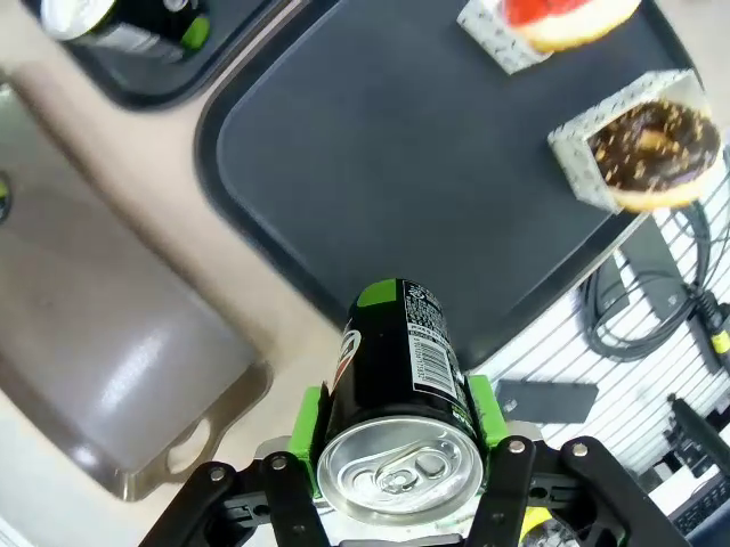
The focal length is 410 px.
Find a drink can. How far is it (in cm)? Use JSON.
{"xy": [399, 389], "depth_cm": 11.9}
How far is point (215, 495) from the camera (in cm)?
8.9
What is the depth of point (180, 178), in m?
0.268
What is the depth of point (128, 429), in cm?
34.4
